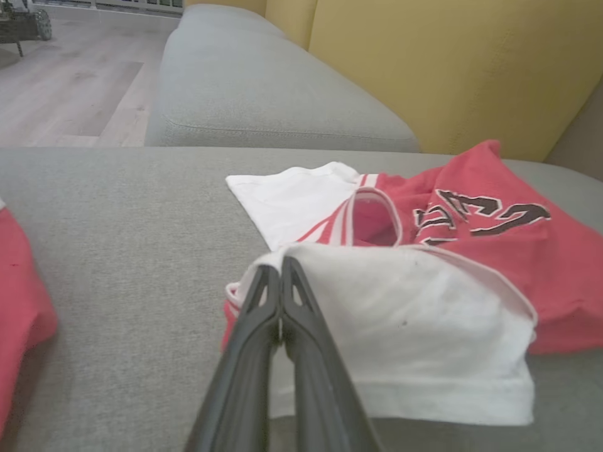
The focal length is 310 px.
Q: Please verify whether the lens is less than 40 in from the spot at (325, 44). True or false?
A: False.
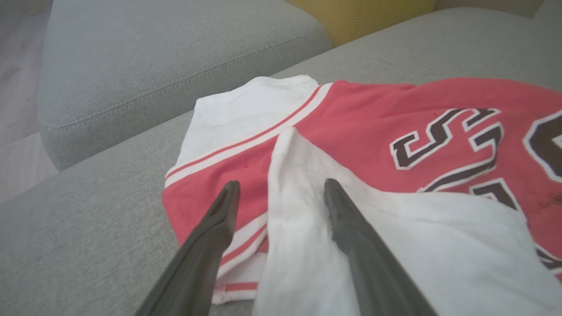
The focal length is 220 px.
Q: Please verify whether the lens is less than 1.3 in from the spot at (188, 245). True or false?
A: False.
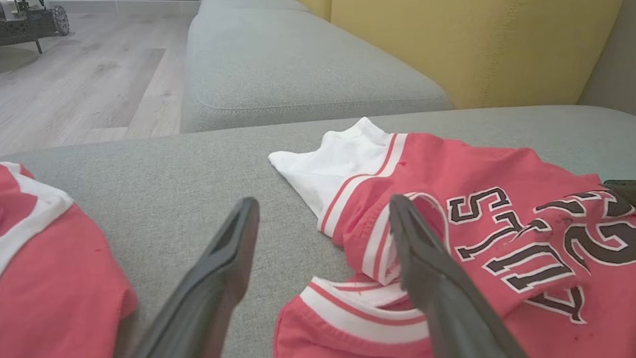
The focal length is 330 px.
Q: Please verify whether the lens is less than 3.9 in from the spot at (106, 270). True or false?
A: False.
